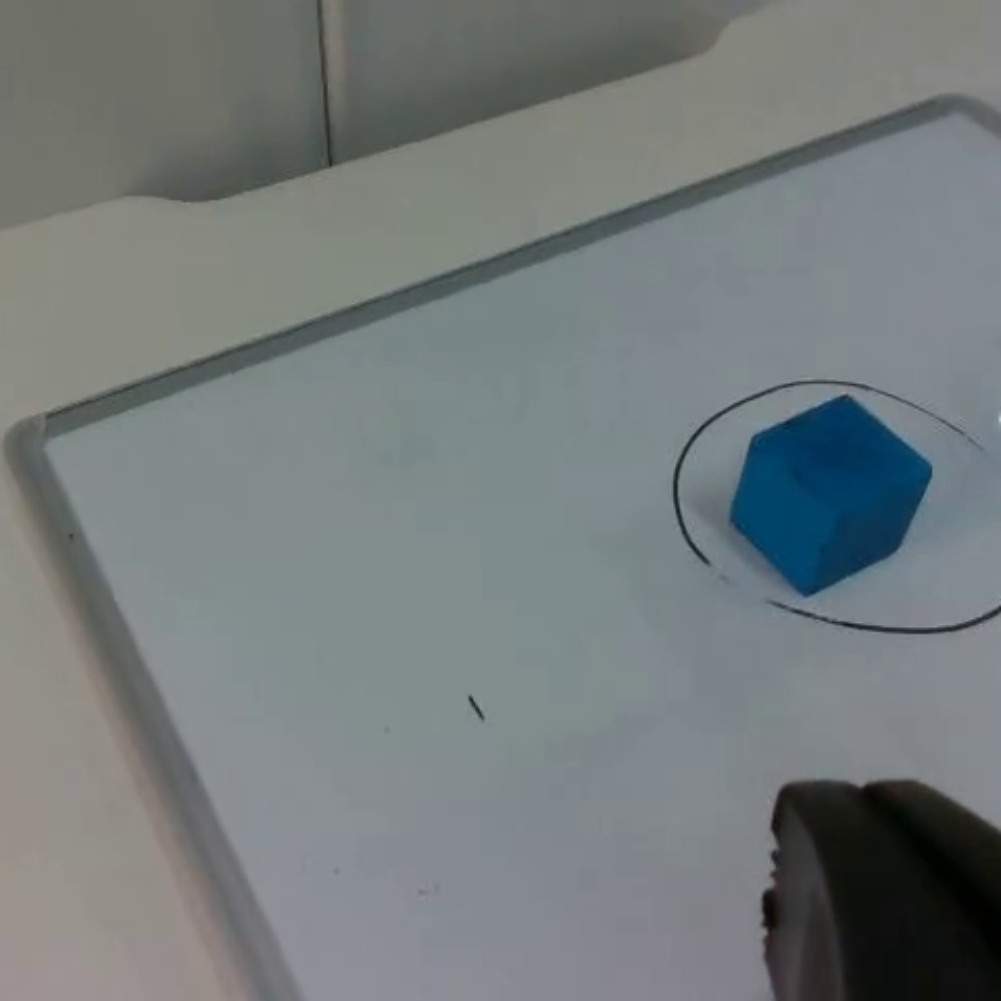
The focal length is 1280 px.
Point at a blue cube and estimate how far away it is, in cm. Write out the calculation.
Position in the image: (833, 489)
Edge pixels: (763, 554), (887, 430)
Size in pixels = √((887 − 763)² + (554 − 430)²) = 175 px
Physical size ≈ 6.7 cm
Depth = focal length × physical size ÷ size in pixels = 1280 × 6.7 ÷ 175 = 49.0 cm
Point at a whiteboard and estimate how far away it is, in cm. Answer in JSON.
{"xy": [476, 735], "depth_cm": 48.2}
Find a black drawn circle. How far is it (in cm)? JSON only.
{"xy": [924, 411], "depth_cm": 58.7}
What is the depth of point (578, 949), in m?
0.425
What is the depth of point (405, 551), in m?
0.545
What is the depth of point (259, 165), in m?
0.777
